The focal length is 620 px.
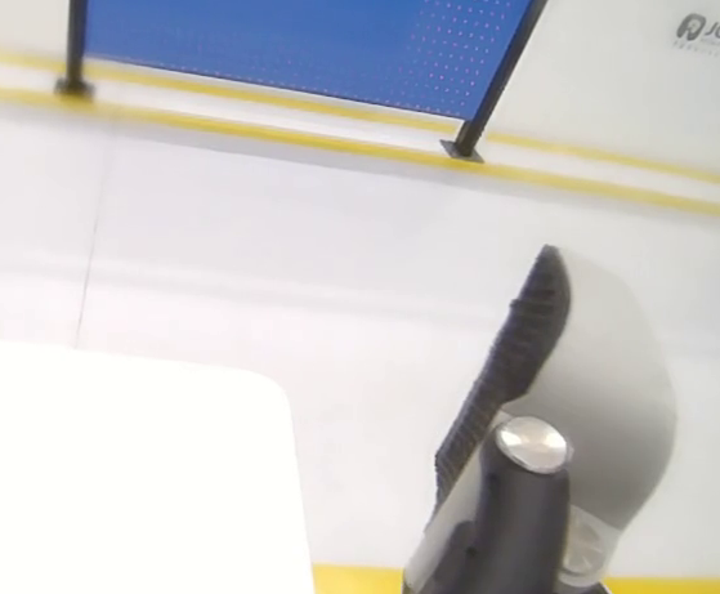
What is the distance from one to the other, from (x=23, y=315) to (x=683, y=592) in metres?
1.394

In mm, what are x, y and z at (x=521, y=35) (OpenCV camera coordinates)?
(529, -867, 2193)

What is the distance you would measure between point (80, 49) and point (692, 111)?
2.212 meters

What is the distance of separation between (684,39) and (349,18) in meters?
1.163

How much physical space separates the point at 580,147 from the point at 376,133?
0.821m

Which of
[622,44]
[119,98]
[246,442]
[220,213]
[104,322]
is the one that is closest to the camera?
[246,442]

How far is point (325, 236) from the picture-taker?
1.741 metres

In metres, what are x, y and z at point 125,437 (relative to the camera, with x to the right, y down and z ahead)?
(-0.158, 0.098, 0.409)

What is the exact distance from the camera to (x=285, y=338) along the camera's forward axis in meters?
1.421

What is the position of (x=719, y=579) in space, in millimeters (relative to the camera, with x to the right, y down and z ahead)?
(679, 540, 1359)

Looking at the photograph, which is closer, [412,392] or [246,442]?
[246,442]

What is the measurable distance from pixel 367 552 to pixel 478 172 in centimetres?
147.2

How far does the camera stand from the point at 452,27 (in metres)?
2.118

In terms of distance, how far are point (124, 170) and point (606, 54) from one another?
66.59 inches

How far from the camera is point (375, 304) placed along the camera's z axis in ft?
5.269

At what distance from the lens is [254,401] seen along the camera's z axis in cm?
47.5

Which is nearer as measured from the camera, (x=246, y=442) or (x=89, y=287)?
(x=246, y=442)

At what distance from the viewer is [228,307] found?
143.1 cm

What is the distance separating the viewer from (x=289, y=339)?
142.4cm

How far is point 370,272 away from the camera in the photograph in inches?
66.51

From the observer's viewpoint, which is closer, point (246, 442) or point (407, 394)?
point (246, 442)

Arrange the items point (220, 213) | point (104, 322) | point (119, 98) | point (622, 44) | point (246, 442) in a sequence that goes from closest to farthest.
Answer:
point (246, 442) → point (104, 322) → point (220, 213) → point (119, 98) → point (622, 44)

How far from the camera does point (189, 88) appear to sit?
2.031m
